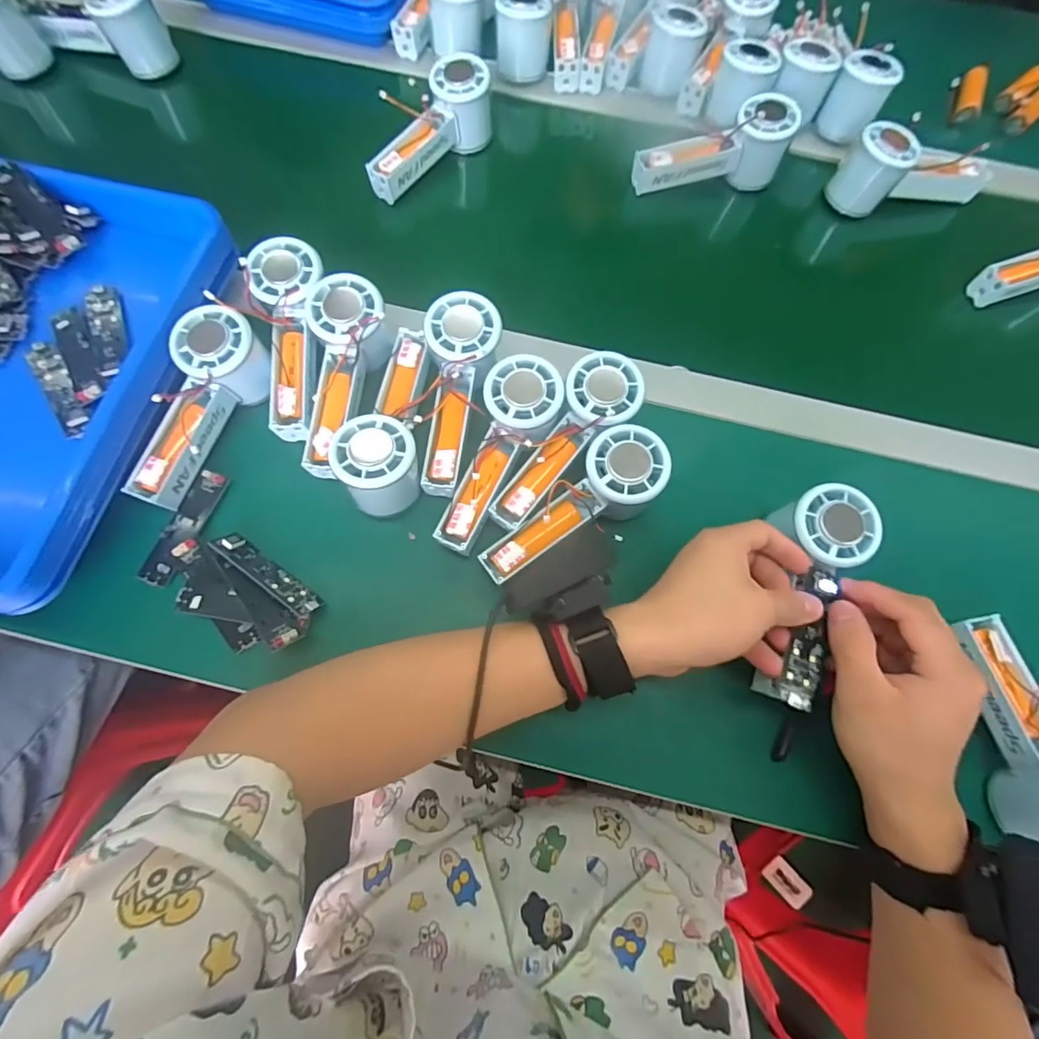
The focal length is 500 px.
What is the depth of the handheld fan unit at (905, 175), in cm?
49.7
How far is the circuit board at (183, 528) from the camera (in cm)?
37.5
